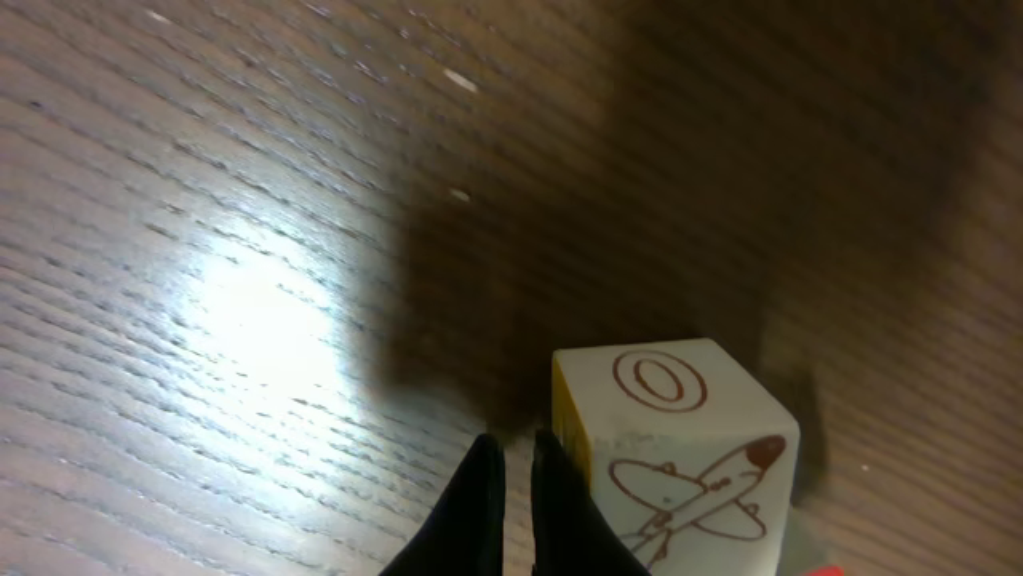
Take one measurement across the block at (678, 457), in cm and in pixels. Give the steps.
True span ≈ 3.3 cm
Opposite edges: (573, 457), (795, 457)
Apparent span = 795 - 573 = 222 px
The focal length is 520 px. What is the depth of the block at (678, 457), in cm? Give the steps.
Depth = focal length · true span / apparent span = 520 · 3.3 / 222 = 7.7 cm
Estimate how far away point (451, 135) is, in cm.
8.4
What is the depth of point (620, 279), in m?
0.10
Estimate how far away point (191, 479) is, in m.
0.10
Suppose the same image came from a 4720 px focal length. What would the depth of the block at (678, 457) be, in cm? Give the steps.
Depth = focal length · true span / apparent span = 4720 · 3.3 / 222 = 70.2 cm
